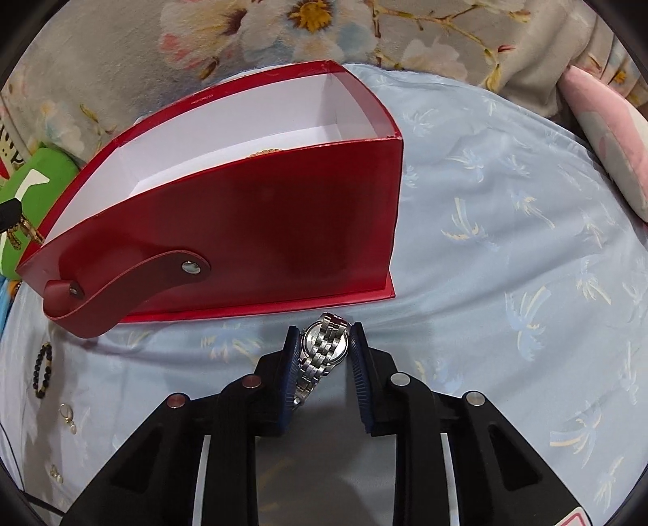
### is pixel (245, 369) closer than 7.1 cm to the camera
no

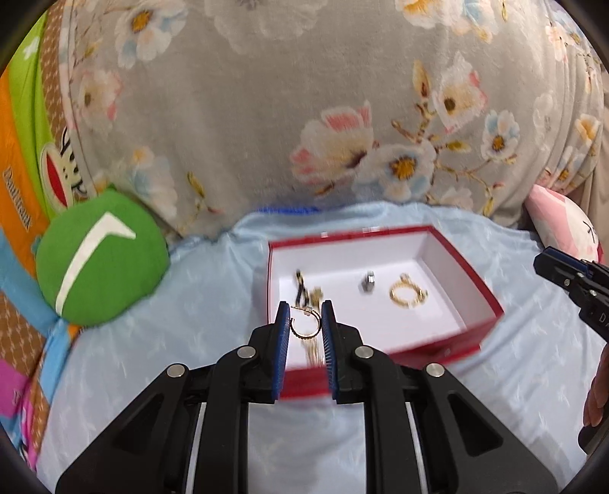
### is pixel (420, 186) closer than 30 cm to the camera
no

